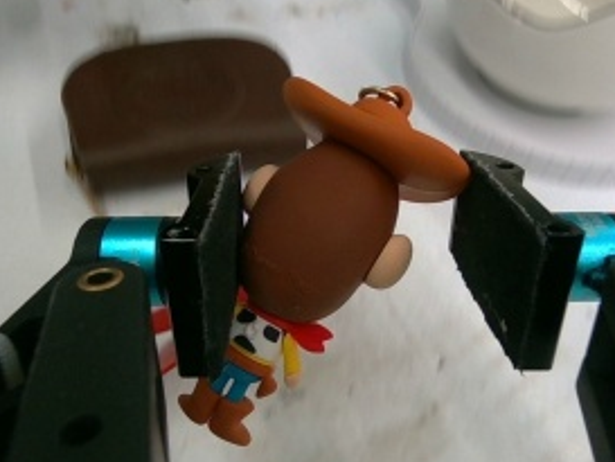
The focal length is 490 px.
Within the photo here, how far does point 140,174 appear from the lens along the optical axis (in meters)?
0.212

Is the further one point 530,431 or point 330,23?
point 330,23

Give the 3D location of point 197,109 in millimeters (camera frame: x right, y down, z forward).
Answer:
(-50, -55, 220)

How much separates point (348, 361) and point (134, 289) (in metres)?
0.126

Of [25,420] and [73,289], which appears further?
[73,289]

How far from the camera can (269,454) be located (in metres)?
0.162

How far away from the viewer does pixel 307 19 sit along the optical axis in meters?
0.323

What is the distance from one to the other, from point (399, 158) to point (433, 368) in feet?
0.374

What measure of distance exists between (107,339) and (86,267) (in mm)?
20

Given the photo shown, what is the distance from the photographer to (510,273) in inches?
3.39

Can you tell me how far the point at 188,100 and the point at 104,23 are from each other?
0.128 meters

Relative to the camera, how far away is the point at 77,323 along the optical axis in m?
0.064

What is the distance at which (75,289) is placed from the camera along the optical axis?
0.071m

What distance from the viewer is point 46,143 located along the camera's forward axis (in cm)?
23.8

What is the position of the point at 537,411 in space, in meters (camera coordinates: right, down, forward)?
(0.083, 0.065, 0.177)

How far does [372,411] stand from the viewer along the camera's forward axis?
0.173 meters

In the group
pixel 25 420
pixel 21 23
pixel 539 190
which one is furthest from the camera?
pixel 21 23
